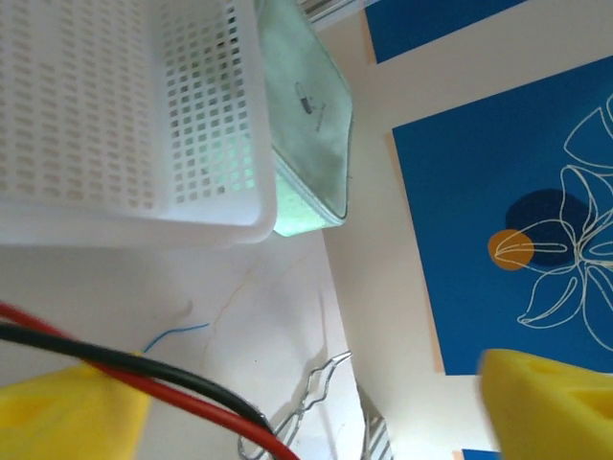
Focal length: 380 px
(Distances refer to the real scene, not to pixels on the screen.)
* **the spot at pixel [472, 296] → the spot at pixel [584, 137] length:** 270 mm
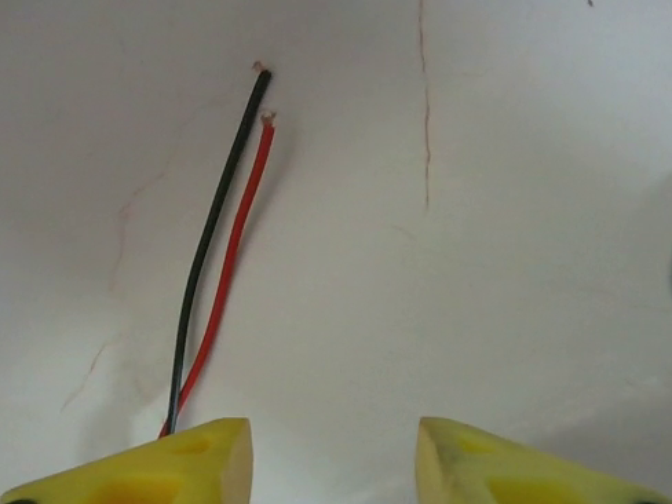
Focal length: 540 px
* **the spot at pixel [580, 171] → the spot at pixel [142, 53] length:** 136 mm
